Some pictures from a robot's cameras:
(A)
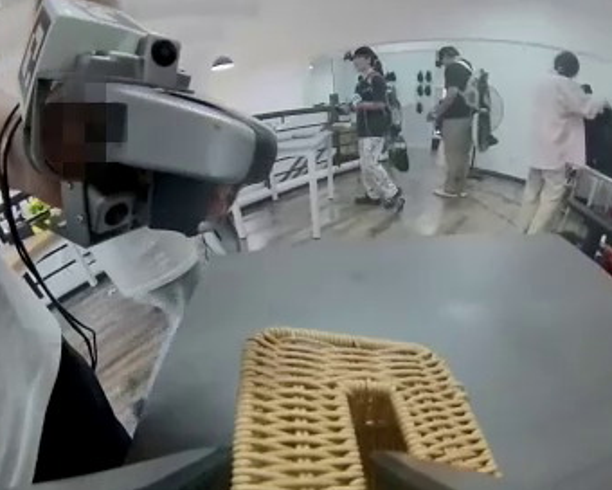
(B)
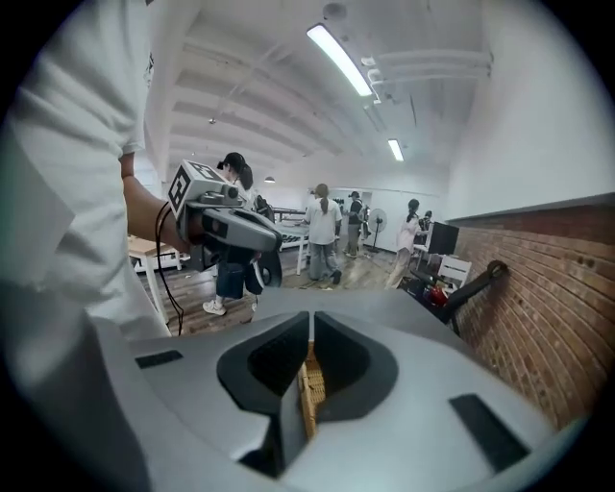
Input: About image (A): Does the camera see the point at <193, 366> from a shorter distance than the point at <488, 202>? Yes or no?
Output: Yes.
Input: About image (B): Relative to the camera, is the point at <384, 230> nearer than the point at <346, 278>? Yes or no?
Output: No.
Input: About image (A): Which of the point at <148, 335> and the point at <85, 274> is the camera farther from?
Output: The point at <85, 274>.
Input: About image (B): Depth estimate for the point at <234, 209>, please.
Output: 21.8 cm.
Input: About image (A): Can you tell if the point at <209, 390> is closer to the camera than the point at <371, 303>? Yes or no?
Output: Yes.
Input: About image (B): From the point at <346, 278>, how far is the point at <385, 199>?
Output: 384.8 cm.
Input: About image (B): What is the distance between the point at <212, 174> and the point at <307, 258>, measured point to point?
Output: 337.5 cm.
